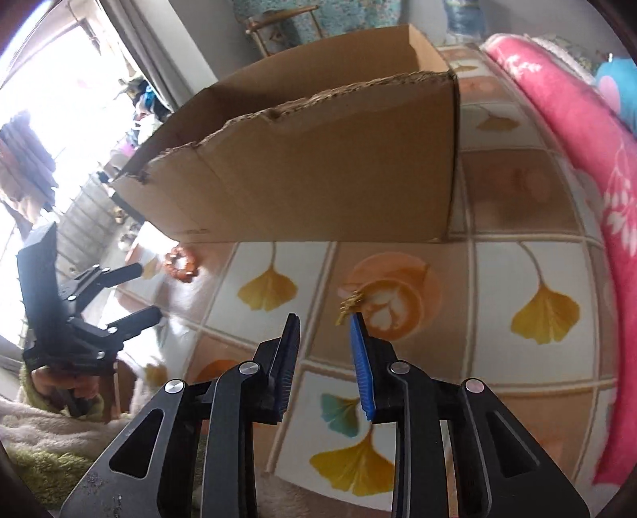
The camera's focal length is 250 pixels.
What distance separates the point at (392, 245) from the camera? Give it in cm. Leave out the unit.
18.1
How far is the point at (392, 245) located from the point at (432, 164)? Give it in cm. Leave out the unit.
8.1
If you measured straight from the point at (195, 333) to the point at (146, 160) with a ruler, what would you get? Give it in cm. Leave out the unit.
19.9
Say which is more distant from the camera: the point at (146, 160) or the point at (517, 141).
point at (146, 160)
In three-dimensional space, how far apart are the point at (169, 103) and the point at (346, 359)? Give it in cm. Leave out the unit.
188.2
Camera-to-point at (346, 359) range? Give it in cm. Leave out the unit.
15.0
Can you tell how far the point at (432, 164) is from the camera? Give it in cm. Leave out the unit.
11.0
